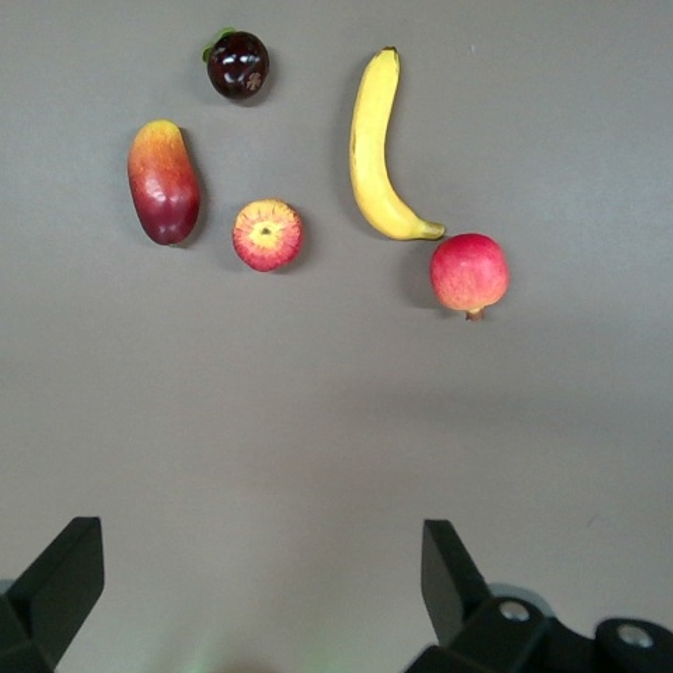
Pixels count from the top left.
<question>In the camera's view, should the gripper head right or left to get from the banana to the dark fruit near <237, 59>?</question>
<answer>Left.</answer>
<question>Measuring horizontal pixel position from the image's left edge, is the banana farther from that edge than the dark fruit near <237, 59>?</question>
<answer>Yes.</answer>
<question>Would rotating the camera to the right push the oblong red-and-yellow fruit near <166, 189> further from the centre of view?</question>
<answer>Yes.</answer>
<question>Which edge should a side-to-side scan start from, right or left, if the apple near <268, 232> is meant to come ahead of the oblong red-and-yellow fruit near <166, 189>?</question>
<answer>Right.</answer>
